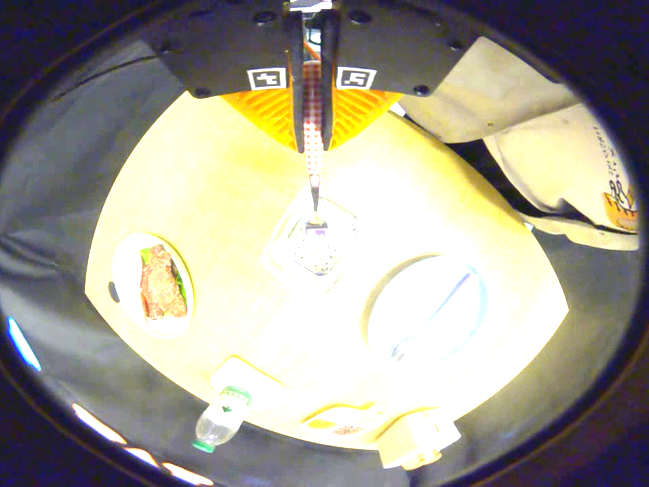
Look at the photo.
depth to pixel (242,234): 30.3 centimetres
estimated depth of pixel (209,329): 31.2 centimetres
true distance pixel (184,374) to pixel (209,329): 18.2 centimetres
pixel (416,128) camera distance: 30.2 centimetres
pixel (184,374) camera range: 31.7 centimetres
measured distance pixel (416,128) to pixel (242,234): 34.4 centimetres
